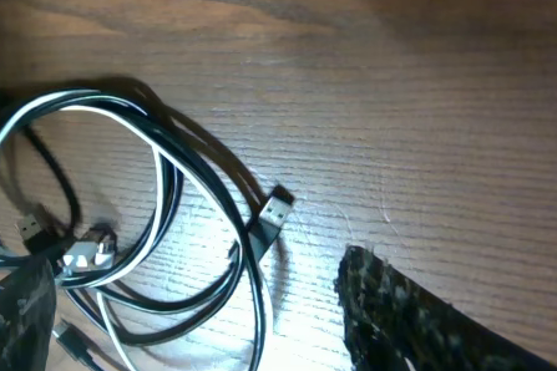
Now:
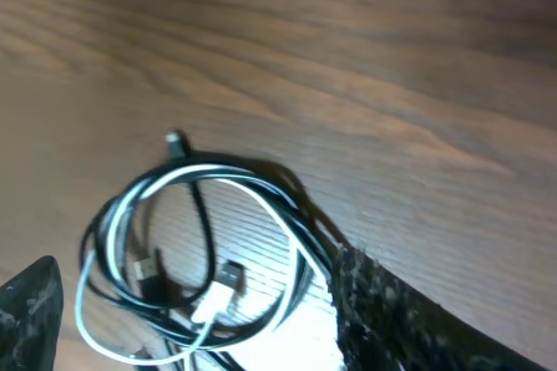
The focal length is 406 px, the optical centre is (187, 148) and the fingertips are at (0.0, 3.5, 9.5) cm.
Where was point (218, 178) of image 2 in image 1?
[66, 106]
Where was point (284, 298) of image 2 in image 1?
[156, 215]
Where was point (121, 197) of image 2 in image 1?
out of view
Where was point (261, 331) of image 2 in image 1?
[140, 253]
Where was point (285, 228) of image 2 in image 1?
[145, 138]
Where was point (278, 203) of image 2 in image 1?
[131, 115]
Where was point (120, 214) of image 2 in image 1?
out of view
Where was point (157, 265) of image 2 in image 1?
[42, 217]
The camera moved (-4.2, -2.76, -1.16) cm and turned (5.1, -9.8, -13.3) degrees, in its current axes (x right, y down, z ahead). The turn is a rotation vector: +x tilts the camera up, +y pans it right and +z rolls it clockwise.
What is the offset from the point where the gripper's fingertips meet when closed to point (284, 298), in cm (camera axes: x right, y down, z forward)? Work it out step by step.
Match in image 1: (156, 215)
Lens distortion: small
With the camera's turn undone = (156, 215) rotated by (-5.1, 9.8, 13.3) degrees = (206, 251)
Parallax in x = 206 − 284 = -78 px
Pixels from centre = 206 − 187 = 19 px
Depth = (focal length × move right − pixels from centre × move ahead) / parallax = (406 × (-4.2) − 19 × (-1.16)) / (-78) = (-1705.2 − (-22.04)) / (-78) = -1683.16 / (-78) = 21.6 cm
Right of the camera = (x − centre x) × depth / focal length = (284 − 187) × 21.6 / 406 = 5.2 cm
Down from the camera = (y − centre y) × depth / focal length = (298 − 148) × 21.6 / 406 = 8.0 cm
Offset = (right, down, depth) − fingertips = (5.2, 8.0, 21.6) − (0.0, 3.5, 9.5) = (5.2, 4.5, 12.1) cm
Between the fingers? no
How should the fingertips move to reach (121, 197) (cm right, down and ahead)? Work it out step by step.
Match in image 1: out of view, so can't triangulate
Depth by eye ≈ 25.8 cm
Right of the camera = (x − centre x) × depth / focal length = (121 − 187) × 25.8 / 406 = -4.2 cm
Down from the camera = (y − centre y) × depth / focal length = (197 − 148) × 25.8 / 406 = 3.1 cm
Offset = (right, down, depth) − fingertips = (-4.2, 3.1, 25.8) − (0.0, 3.5, 9.5) = (-4.2, -0.4, 16.3) cm
Between the fingers? no
